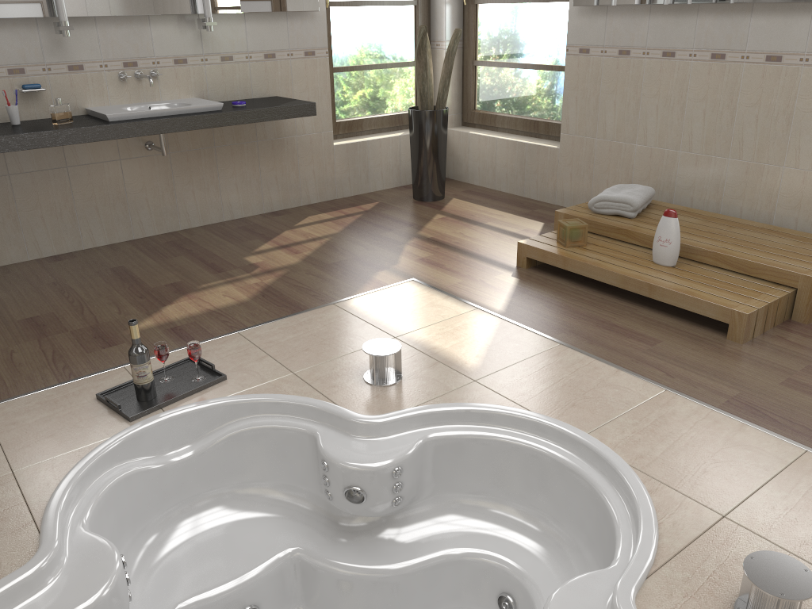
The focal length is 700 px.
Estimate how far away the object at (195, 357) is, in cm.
267.7
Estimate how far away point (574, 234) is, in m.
3.655
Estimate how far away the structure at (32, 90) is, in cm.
379.5
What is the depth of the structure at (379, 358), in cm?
268.8
